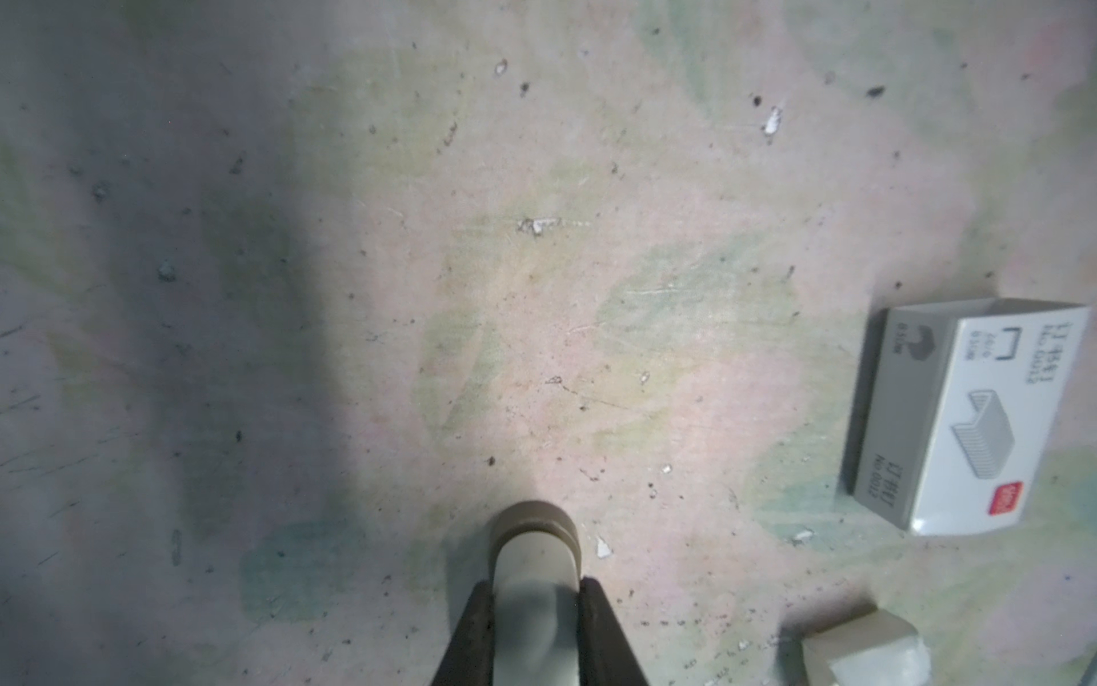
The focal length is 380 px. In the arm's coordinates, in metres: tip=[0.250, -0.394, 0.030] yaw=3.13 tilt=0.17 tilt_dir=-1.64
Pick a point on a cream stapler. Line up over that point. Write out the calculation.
Cream stapler: pixel (534, 552)
Where the gripper would land: (530, 597)
Offset right in the picture ≈ 0.001 m
Offset up in the picture ≈ 0.009 m
Picture right, in the arm's axes = (cos(yaw), sin(yaw)) = (cos(3.13), sin(3.13)) = (-1.000, 0.012)
Picture up, in the arm's axes = (-sin(yaw), cos(yaw)) = (-0.012, -1.000)
Move = offset right × picture right + offset up × picture up = 0.001 × (-1.000, 0.012) + 0.009 × (-0.012, -1.000) = (-0.001, -0.009) m
Target = tip + move = (0.250, -0.394) + (-0.001, -0.009) = (0.249, -0.403) m
Length of the move = √((-0.001)² + (-0.009)²) = 0.009 m
Lined up to begin with (within 0.02 m)? 0.009 < 0.02, so yes
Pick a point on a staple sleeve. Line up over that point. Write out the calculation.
Staple sleeve: pixel (973, 415)
Where the gripper would land: (530, 597)
Offset right in the picture ≈ 0.107 m
Offset up in the picture ≈ 0.040 m
Picture right, in the arm's axes = (cos(yaw), sin(yaw)) = (cos(3.13), sin(3.13)) = (-1.000, 0.012)
Picture up, in the arm's axes = (-sin(yaw), cos(yaw)) = (-0.012, -1.000)
Move = offset right × picture right + offset up × picture up = 0.107 × (-1.000, 0.012) + 0.040 × (-0.012, -1.000) = (-0.107, -0.039) m
Target = tip + move = (0.250, -0.394) + (-0.107, -0.039) = (0.143, -0.433) m
Length of the move = √((-0.107)² + (-0.039)²) = 0.114 m
Lined up to begin with (within 0.02 m)? 0.114 ≥ 0.02, so no
